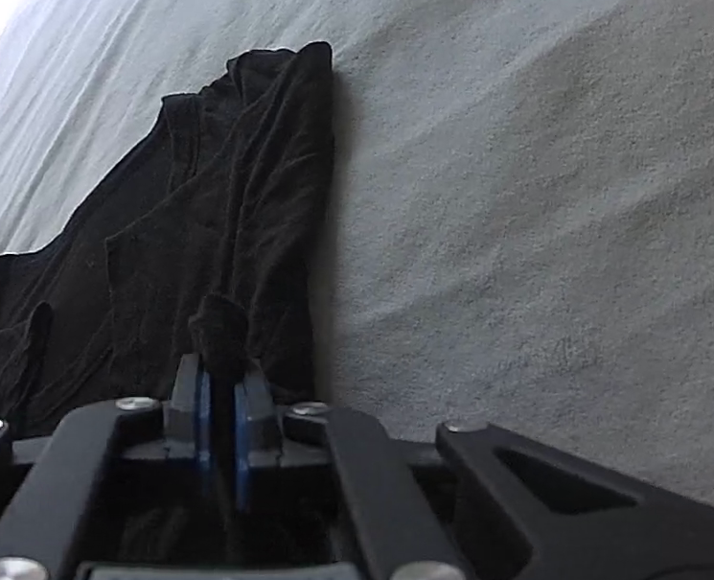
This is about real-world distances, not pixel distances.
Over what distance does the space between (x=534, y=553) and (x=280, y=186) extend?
0.184 metres

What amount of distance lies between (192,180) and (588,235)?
17.4 centimetres

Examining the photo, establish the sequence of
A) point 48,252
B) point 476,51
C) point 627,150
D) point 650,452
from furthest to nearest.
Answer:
1. point 48,252
2. point 476,51
3. point 627,150
4. point 650,452

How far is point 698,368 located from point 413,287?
0.086m

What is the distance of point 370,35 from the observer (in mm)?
261

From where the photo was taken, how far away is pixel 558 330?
0.527 ft

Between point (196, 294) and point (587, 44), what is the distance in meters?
0.154

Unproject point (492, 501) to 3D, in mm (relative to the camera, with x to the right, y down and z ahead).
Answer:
(15, 23, 75)

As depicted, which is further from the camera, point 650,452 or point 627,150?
point 627,150

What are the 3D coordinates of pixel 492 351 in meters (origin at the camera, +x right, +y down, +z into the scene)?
(0.033, 0.015, 0.171)

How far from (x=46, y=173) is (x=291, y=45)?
0.807 feet

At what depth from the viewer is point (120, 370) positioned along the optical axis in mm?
263

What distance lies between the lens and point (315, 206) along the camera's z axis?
225mm

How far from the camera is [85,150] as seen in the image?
423mm

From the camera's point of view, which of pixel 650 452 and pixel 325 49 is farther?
pixel 325 49

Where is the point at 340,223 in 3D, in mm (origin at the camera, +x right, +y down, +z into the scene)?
(-5, -21, 228)

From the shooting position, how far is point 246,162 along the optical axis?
0.836 ft

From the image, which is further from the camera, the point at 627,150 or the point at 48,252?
the point at 48,252

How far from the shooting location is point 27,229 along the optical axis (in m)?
0.436

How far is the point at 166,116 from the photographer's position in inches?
13.13

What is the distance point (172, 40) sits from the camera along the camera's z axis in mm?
402

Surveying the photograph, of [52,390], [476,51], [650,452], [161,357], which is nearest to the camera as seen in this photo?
[650,452]

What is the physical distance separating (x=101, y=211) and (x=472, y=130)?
0.702 ft
